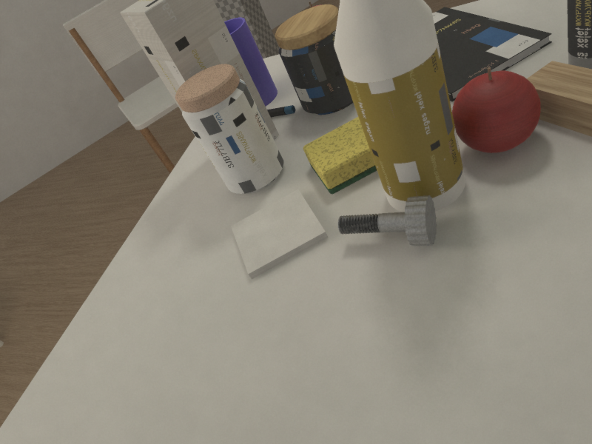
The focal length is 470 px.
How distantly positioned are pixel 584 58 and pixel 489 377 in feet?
1.075

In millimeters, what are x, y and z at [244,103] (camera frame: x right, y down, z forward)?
(-50, -116, 459)

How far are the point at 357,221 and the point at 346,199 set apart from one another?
67mm

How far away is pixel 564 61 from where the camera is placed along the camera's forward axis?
471 mm

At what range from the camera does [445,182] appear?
14.81 inches

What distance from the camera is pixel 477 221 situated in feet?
1.205

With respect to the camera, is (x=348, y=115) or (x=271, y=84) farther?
(x=271, y=84)

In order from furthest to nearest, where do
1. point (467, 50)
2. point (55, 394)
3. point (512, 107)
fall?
point (467, 50) → point (55, 394) → point (512, 107)

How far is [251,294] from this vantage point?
405 millimetres

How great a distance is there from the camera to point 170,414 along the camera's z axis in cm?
34.9

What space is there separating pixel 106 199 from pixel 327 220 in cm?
243.4

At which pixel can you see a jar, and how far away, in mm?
(230, 129), 458 mm

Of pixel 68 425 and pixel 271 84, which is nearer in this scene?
pixel 68 425

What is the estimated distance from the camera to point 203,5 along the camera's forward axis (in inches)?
18.66

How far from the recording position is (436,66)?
0.324 meters

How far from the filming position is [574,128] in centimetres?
39.5

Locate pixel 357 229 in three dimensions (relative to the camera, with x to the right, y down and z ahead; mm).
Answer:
(50, 6, 383)

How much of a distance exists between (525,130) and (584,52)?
128 millimetres

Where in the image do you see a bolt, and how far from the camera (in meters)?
(407, 221), 0.351 meters
